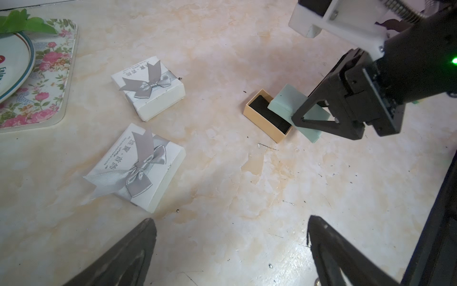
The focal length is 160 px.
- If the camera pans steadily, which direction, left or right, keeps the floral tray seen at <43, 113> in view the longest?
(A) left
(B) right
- (A)
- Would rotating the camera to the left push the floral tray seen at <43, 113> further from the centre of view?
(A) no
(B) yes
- (A)
